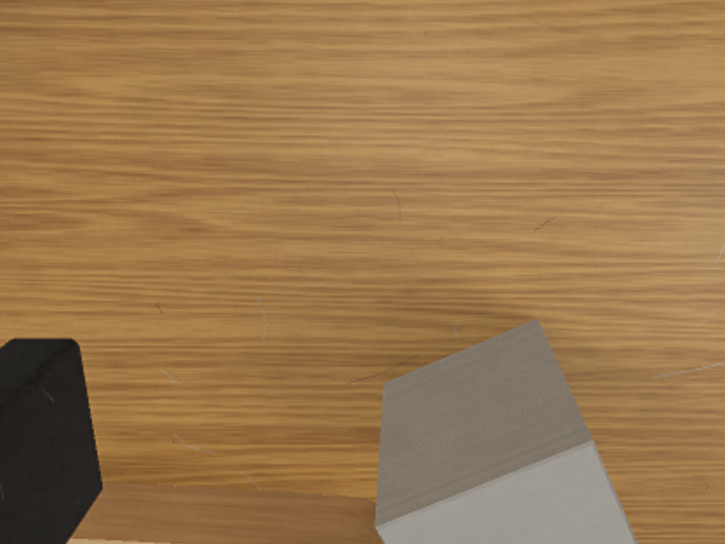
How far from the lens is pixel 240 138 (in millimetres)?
236

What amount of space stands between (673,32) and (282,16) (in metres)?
0.121

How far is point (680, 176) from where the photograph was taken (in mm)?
232

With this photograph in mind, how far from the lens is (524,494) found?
0.180 meters

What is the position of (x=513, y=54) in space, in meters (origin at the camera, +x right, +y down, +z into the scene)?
(0.047, -0.068, 0.223)

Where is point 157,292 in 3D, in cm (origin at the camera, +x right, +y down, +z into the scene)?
(-7.0, 0.7, 25.5)

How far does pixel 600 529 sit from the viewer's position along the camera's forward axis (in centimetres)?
18.3

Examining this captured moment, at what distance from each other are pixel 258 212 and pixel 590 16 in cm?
12.3

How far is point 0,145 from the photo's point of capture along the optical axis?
9.51 inches

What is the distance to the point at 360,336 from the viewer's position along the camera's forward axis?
0.256m

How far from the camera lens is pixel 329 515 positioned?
0.874 ft

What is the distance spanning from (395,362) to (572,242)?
0.075 meters

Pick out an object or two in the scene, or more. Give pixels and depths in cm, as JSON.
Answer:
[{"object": "box", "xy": [491, 477], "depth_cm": 18.2}]

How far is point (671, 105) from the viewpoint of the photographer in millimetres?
224
